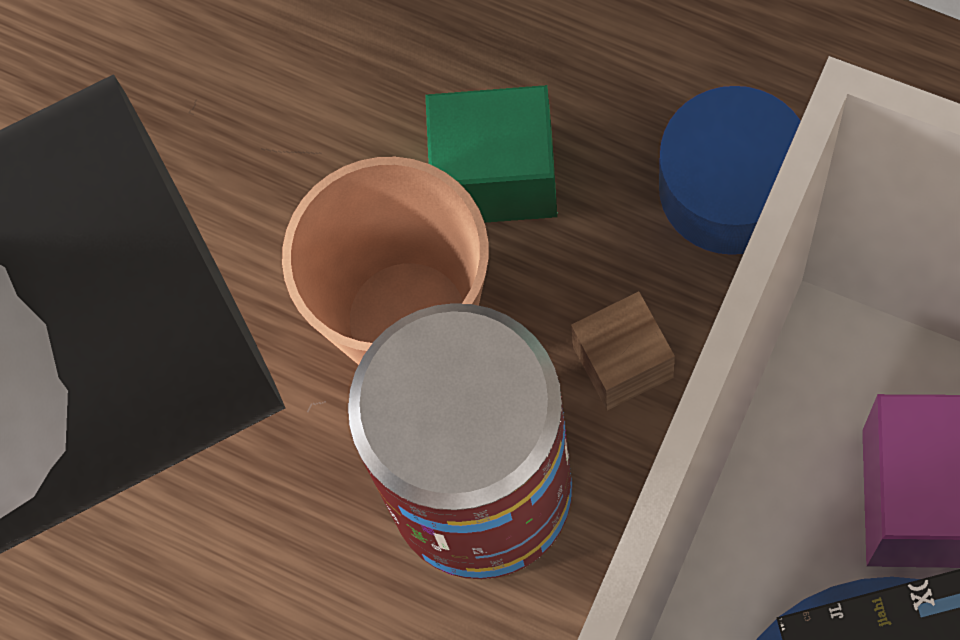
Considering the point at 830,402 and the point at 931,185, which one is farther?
the point at 830,402

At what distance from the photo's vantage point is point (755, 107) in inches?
29.19

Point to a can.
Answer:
(464, 438)

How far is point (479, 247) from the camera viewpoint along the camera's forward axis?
0.686 m

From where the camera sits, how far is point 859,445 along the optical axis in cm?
72.9

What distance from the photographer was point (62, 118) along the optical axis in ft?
1.594

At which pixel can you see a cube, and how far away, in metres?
[623, 350], 0.721 metres

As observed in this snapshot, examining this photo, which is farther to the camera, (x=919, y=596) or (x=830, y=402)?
(x=830, y=402)

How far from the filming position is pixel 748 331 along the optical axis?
22.87 inches

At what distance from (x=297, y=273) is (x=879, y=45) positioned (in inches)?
9.82

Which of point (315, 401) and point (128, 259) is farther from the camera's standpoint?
point (315, 401)

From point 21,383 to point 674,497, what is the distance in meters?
0.191

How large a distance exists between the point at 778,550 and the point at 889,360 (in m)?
0.082

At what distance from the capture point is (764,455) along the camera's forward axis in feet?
2.397

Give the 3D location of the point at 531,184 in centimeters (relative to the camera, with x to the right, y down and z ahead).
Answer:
(1.9, -4.9, 73.4)

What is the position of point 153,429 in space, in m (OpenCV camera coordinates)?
(-0.078, 0.026, 0.484)

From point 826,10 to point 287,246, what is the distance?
24.1cm

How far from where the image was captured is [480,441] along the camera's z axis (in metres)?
0.617

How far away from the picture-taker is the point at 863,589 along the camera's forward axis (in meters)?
0.665
